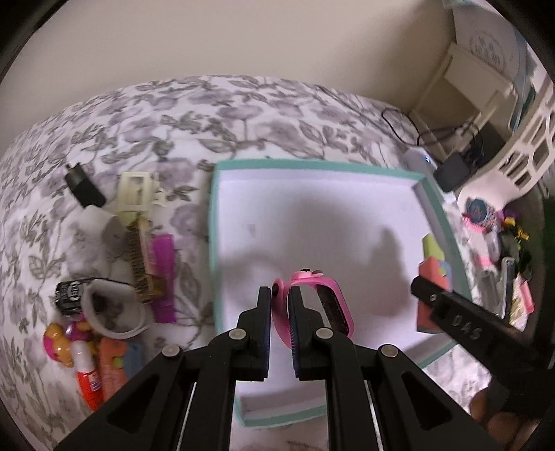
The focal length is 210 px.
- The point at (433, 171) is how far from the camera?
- 269 mm
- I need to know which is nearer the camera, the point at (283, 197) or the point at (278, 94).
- the point at (283, 197)
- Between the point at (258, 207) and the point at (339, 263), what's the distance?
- 97 mm
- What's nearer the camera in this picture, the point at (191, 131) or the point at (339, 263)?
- the point at (339, 263)
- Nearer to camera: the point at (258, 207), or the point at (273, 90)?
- the point at (258, 207)
